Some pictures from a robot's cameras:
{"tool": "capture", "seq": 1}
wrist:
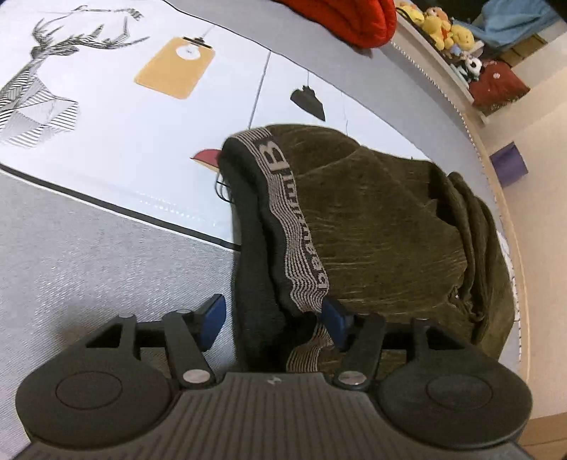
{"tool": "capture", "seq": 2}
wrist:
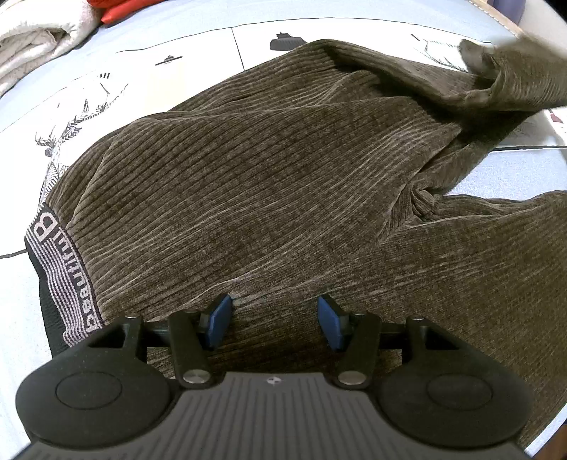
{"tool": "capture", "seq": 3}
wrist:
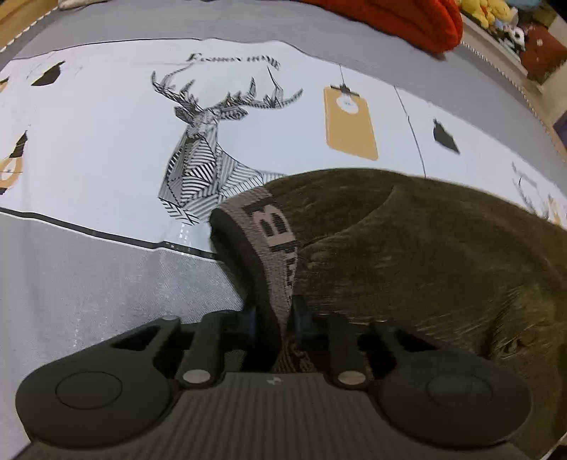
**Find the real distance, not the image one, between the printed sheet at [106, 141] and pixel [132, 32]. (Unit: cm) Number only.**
30.3

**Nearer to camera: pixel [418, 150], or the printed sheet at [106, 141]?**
printed sheet at [106, 141]

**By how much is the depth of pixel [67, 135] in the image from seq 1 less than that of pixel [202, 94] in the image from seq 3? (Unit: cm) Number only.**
10.1

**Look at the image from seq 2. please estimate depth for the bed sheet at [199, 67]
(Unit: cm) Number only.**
27.6

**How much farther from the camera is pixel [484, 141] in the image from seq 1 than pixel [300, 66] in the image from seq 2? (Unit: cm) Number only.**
92.5

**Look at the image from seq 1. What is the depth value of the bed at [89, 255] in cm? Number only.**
14.9

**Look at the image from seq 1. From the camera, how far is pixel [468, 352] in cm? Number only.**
6.0

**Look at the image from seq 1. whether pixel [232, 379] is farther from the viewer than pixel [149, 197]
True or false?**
False

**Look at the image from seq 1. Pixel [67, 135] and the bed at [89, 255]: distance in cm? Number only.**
10.9

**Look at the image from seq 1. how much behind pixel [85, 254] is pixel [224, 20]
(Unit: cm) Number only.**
17.1

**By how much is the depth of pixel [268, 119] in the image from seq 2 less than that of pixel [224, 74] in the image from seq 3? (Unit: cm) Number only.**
11.8

